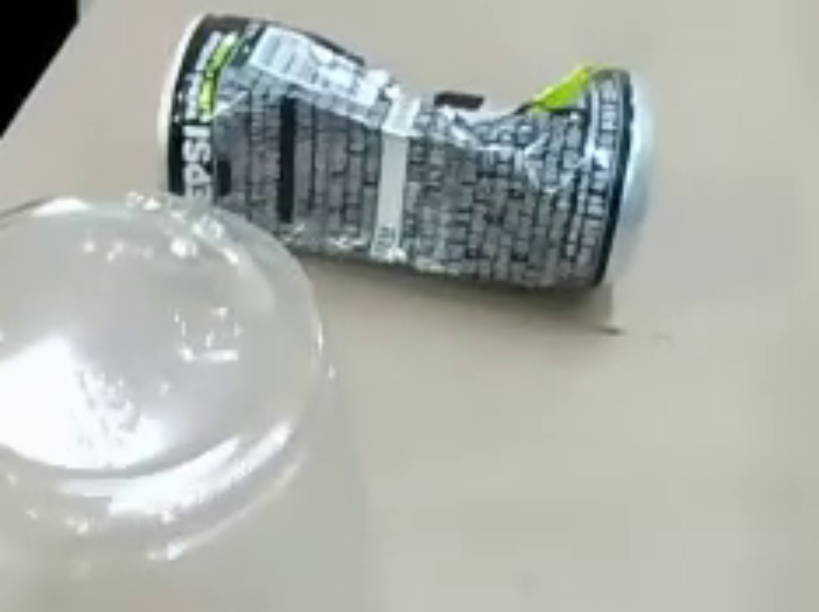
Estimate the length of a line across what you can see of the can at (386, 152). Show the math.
Real size: about 10.9 cm
Endpoints: (164, 122), (646, 188)
Size in pixels = sqrt((646 - 164)^2 + (188 - 122)^2) = 486 px
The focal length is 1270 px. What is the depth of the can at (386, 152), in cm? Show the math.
Distance from the camera = focal length * real size / size in pixels = 1270 * 10.9 / 486 = 28.5 cm
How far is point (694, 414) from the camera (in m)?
0.280
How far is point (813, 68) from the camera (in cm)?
36.5
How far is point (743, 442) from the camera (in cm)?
27.5
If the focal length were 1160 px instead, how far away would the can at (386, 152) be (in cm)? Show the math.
Distance from the camera = focal length * real size / size in pixels = 1160 * 10.9 / 486 = 26.0 cm
